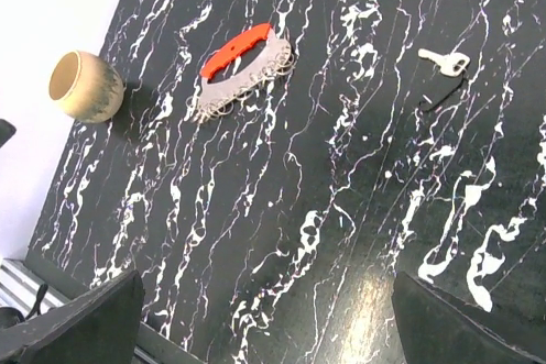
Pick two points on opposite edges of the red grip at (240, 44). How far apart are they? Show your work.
Real size ≈ 11.5 cm
Endpoints: (201, 73), (268, 24)
Size in pixels = √((268 − 201)² + (73 − 24)²) = 83 px
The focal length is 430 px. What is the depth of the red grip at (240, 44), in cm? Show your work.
Distance = focal length × real size / size in pixels = 430 × 11.5 / 83 = 59.6 cm
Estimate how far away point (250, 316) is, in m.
0.471
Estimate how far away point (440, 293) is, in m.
0.116
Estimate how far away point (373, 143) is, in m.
0.434
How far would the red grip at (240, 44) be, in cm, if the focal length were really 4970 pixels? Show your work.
Distance = focal length × real size / size in pixels = 4970 × 11.5 / 83 = 688.6 cm
